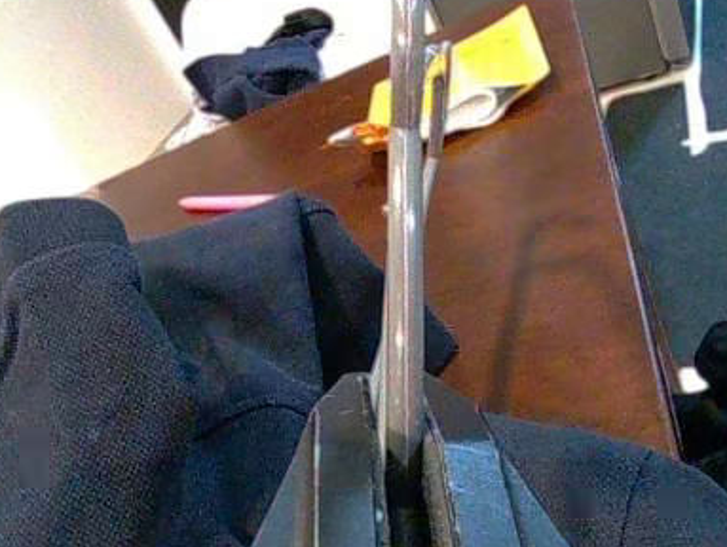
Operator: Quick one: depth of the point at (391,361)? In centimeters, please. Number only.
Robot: 9.1
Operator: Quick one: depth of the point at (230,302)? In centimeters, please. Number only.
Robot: 22.7
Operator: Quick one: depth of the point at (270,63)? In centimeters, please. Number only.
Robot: 92.2
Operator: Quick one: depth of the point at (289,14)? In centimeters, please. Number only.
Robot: 104.3
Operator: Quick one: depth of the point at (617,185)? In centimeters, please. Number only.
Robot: 32.1
